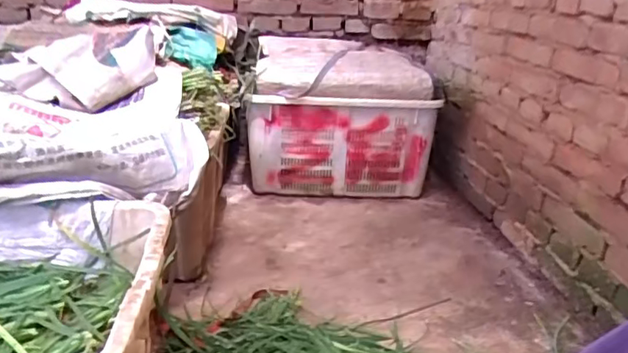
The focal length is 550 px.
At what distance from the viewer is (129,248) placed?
921 mm

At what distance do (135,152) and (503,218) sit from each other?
989 millimetres

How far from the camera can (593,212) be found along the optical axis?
113.3 cm

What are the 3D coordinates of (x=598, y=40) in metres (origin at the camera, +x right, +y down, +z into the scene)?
(0.612, -0.291, 1.172)

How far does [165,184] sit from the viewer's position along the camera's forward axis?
1013 mm

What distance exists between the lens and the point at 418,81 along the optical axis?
1.538 metres

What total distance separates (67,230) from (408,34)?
4.655ft

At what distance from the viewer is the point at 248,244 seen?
4.834 feet

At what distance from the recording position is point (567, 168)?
1225 millimetres

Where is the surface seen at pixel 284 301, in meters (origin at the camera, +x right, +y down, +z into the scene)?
(-0.065, 0.281, 1.230)

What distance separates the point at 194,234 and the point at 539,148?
85.1 cm

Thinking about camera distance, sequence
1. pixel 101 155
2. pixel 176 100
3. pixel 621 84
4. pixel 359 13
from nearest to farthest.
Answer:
pixel 101 155
pixel 621 84
pixel 176 100
pixel 359 13

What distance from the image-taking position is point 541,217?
1.329 m

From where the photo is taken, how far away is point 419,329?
118.7 centimetres

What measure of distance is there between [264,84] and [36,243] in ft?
2.516

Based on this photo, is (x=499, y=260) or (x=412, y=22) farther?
(x=412, y=22)

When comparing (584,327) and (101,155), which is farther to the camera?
(584,327)

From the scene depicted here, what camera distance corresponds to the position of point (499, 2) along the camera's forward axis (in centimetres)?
162.3

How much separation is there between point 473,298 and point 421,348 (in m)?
0.226

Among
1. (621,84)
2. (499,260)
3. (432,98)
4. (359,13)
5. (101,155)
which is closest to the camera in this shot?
(101,155)

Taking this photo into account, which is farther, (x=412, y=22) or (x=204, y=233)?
(x=412, y=22)

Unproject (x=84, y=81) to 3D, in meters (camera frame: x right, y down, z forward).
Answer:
(-0.534, -0.220, 1.273)

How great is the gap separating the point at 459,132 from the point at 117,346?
1.428m
